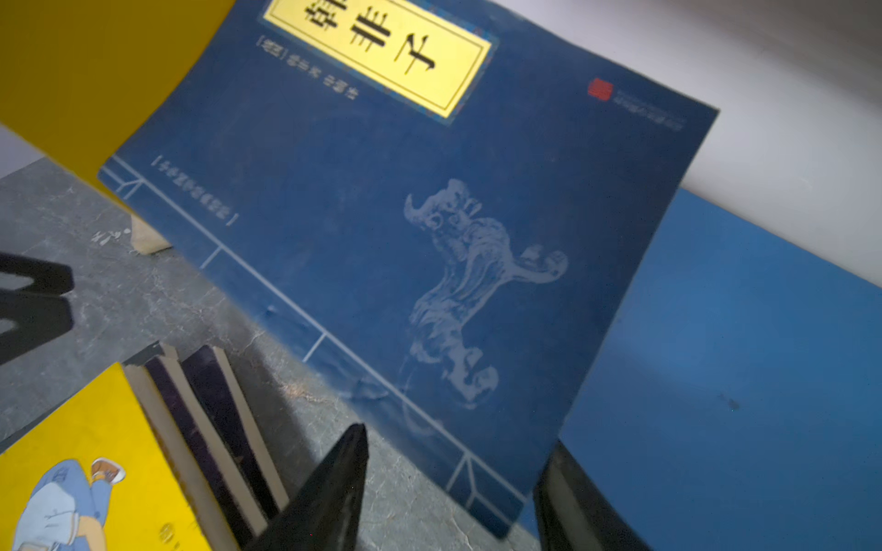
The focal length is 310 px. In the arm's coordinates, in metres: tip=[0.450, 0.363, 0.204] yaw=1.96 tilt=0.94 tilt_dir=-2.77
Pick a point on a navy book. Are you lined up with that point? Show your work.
Navy book: pixel (411, 173)
Where the gripper would land if lowered straight down: (441, 442)
Gap right in the picture ≈ -0.011 m
Gap up in the picture ≈ 0.074 m
Picture right, in the arm's axes = (cos(yaw), sin(yaw)) = (cos(1.96), sin(1.96)) = (-0.379, 0.925)
Picture up, in the arm's axes = (-sin(yaw), cos(yaw)) = (-0.925, -0.379)
Move = gap right × picture right + gap up × picture up = -0.011 × (-0.379, 0.925) + 0.074 × (-0.925, -0.379) = (-0.064, -0.038) m
Goal = tip + move = (0.450, 0.363) + (-0.064, -0.038) = (0.386, 0.325) m
Length of the move = √((-0.064)² + (-0.038)²) = 0.074 m
Lined up (within 0.02 m)? 0.074 ≥ 0.02, so no
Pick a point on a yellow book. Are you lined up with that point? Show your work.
Yellow book: pixel (90, 488)
Where the gripper would land if lowered straight down: (441, 442)
Gap right in the picture ≈ -0.212 m
Gap up in the picture ≈ -0.024 m
Picture right, in the arm's axes = (cos(yaw), sin(yaw)) = (cos(1.96), sin(1.96)) = (-0.379, 0.925)
Picture up, in the arm's axes = (-sin(yaw), cos(yaw)) = (-0.925, -0.379)
Move = gap right × picture right + gap up × picture up = -0.212 × (-0.379, 0.925) + (-0.024) × (-0.925, -0.379) = (0.103, -0.187) m
Goal = tip + move = (0.450, 0.363) + (0.103, -0.187) = (0.553, 0.176) m
Length of the move = √(0.103² + (-0.187)²) = 0.213 m
Lined up (within 0.02 m)? 0.213 ≥ 0.02, so no
